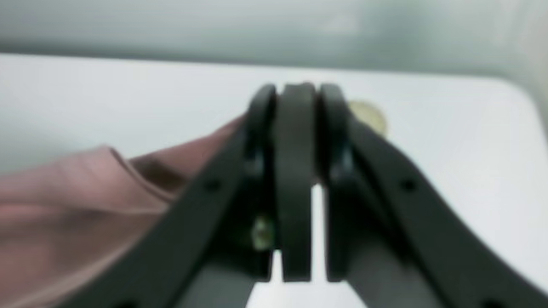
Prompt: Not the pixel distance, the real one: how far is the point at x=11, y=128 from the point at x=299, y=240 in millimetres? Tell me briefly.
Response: That's roughly 493 mm.

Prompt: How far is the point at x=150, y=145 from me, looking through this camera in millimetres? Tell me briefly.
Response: Roughly 501 mm from the viewpoint.

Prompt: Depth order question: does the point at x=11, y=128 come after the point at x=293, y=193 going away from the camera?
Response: Yes

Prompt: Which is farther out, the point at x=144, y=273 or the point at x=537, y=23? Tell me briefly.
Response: The point at x=537, y=23 is deeper.

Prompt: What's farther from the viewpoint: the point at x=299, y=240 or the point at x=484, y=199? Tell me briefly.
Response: The point at x=484, y=199.

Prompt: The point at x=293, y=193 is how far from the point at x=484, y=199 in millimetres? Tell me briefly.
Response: ~452 mm

